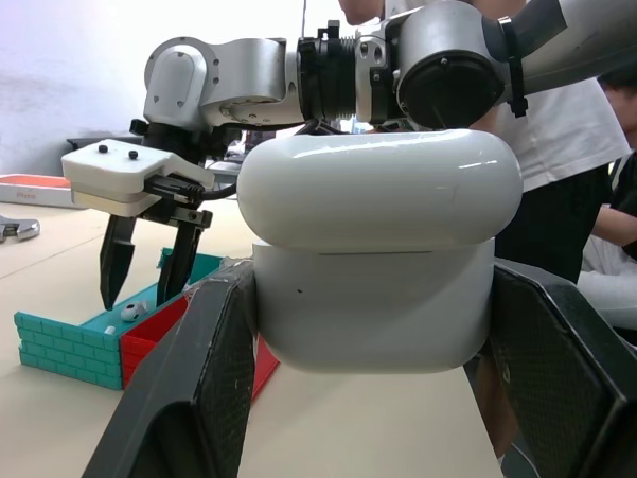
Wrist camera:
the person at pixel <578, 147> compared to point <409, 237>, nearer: point <409, 237>
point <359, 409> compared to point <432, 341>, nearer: point <432, 341>
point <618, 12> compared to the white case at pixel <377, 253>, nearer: white case at pixel <377, 253>
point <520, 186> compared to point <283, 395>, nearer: point <520, 186>
